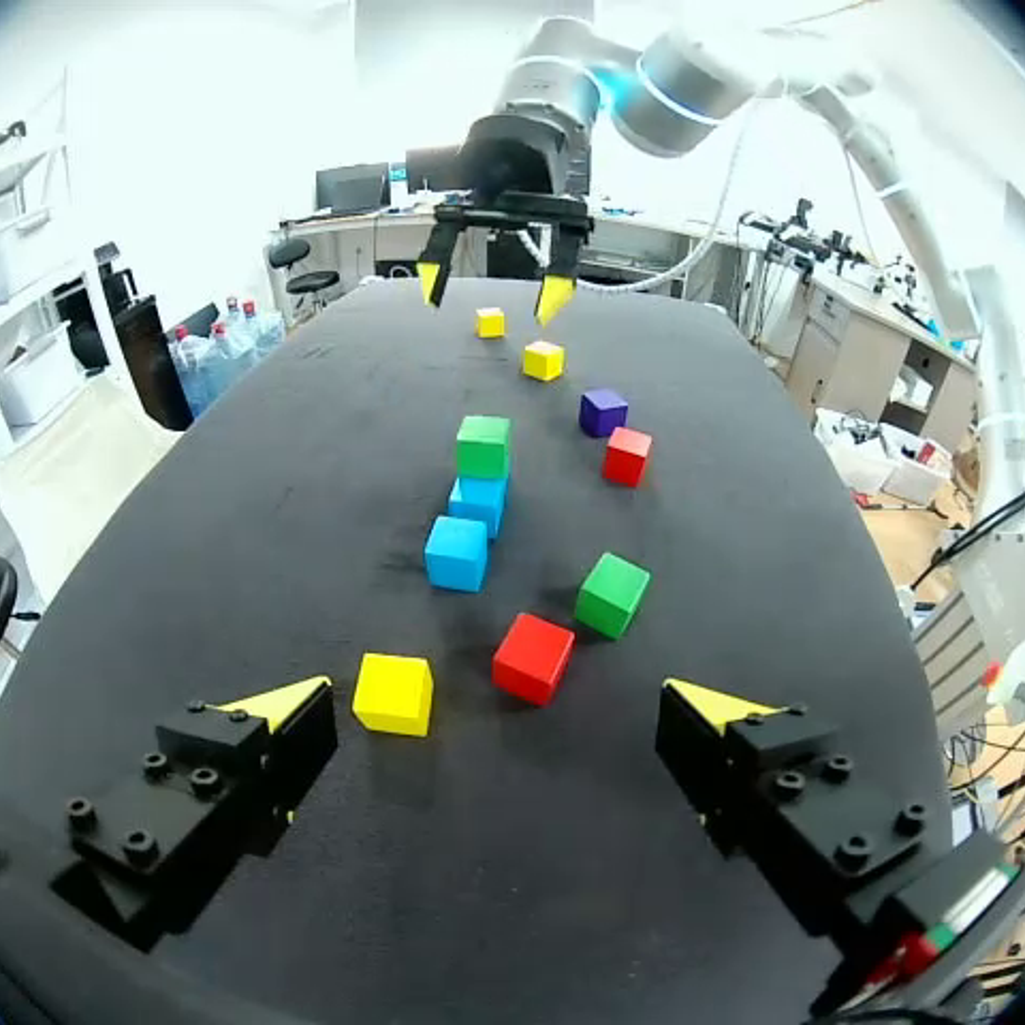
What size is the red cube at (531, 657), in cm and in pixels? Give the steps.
Real size ≈ 3.1 cm
Endpoints: (501, 644), (562, 671)
Size in the image = √((562 − 501)² + (671 − 644)²) = 67 px
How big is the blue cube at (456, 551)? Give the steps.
Real size ≈ 4.0 cm
Endpoints: (453, 587), (459, 519)
Size in the image = √((459 − 453)² + (587 − 519)²) = 68 px
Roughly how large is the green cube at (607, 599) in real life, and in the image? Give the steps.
Real size ≈ 4.0 cm
Endpoints: (594, 627), (626, 562)
Size in the image = √((626 − 594)² + (627 − 562)²) = 72 px
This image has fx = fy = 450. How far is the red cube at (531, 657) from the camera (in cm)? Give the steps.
Distance from the camera = focal length × real size ÷ size in the image = 450 × 3.1 ÷ 67 = 20.8 cm
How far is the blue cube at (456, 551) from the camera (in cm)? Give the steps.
Distance from the camera = focal length × real size ÷ size in the image = 450 × 4.0 ÷ 68 = 26.5 cm
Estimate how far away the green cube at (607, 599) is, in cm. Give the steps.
Distance from the camera = focal length × real size ÷ size in the image = 450 × 4.0 ÷ 72 = 25.0 cm
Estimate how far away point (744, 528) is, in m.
0.304
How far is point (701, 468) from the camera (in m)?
0.354
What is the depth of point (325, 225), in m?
2.181
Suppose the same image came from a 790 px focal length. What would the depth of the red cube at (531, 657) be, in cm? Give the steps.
Distance from the camera = focal length × real size ÷ size in the image = 790 × 3.1 ÷ 67 = 36.6 cm
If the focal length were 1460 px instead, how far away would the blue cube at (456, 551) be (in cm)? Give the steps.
Distance from the camera = focal length × real size ÷ size in the image = 1460 × 4.0 ÷ 68 = 85.9 cm
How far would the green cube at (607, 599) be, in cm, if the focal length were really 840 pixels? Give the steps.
Distance from the camera = focal length × real size ÷ size in the image = 840 × 4.0 ÷ 72 = 46.7 cm
